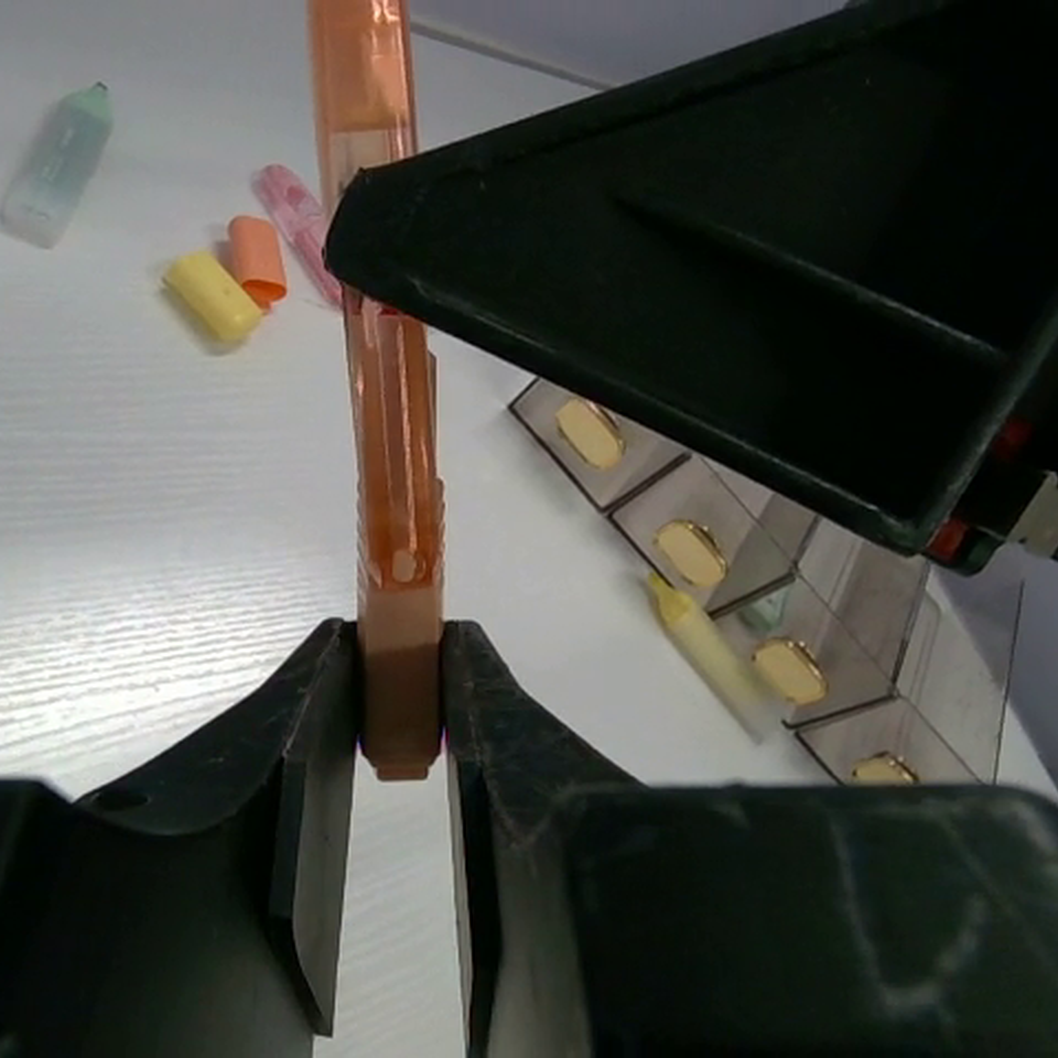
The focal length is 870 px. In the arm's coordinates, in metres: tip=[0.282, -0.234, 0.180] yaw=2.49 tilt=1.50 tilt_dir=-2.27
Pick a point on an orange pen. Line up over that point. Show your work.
Orange pen: at (362, 65)
Spot straight below the gripper: (399, 635)
Error right in the picture ~ -0.043 m
Error up in the picture ~ 0.036 m
Picture right, in the arm's axes = (cos(yaw), sin(yaw)) = (cos(2.49), sin(2.49)) = (-0.795, 0.606)
Picture up, in the arm's axes = (-sin(yaw), cos(yaw)) = (-0.606, -0.795)
Move = error right * picture right + error up * picture up = -0.043 * (-0.795, 0.606) + 0.036 * (-0.606, -0.795) = (0.012, -0.055) m
New position = tip + move = (0.282, -0.234) + (0.012, -0.055) = (0.294, -0.289) m
Length of the move = sqrt(0.012**2 + (-0.055)**2) = 0.056 m
Lined up before the move (within 0.02 m)? 0.056 >= 0.02, so no
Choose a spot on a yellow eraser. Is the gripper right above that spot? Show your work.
Yellow eraser: at (195, 276)
Spot straight below the gripper: (399, 635)
Error right in the picture ~ -0.026 m
Error up in the picture ~ 0.228 m
Picture right, in the arm's axes = (cos(yaw), sin(yaw)) = (cos(2.49), sin(2.49)) = (-0.795, 0.606)
Picture up, in the arm's axes = (-sin(yaw), cos(yaw)) = (-0.606, -0.795)
Move = error right * picture right + error up * picture up = -0.026 * (-0.795, 0.606) + 0.228 * (-0.606, -0.795) = (-0.117, -0.197) m
New position = tip + move = (0.282, -0.234) + (-0.117, -0.197) = (0.165, -0.431) m
Length of the move = sqrt((-0.117)**2 + (-0.197)**2) = 0.229 m
Lined up (within 0.02 m)? 0.229 >= 0.02, so no
